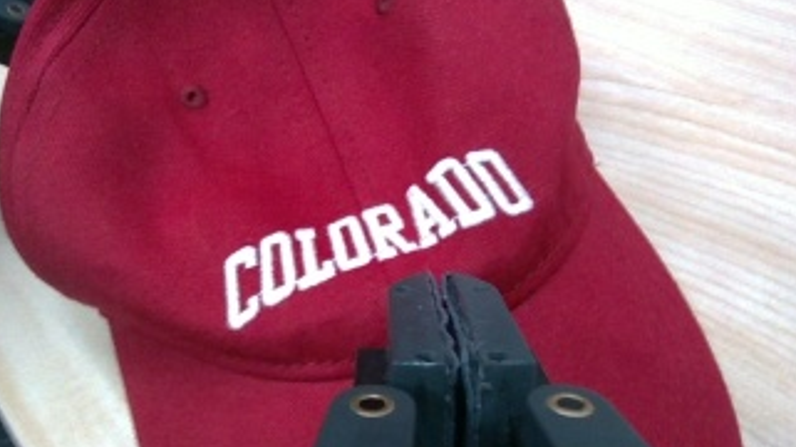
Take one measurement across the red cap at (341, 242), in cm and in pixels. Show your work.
True size ≈ 18.1 cm
Edges: (16, 242), (645, 242)
Apparent size = 645 - 16 = 629 px
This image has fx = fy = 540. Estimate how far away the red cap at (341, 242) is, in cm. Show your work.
Depth = focal length · true size / apparent size = 540 · 18.1 / 629 = 15.5 cm
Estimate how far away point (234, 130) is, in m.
0.143
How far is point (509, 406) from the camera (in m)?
0.078
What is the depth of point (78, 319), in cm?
20.4
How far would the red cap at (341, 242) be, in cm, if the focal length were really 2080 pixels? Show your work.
Depth = focal length · true size / apparent size = 2080 · 18.1 / 629 = 59.9 cm
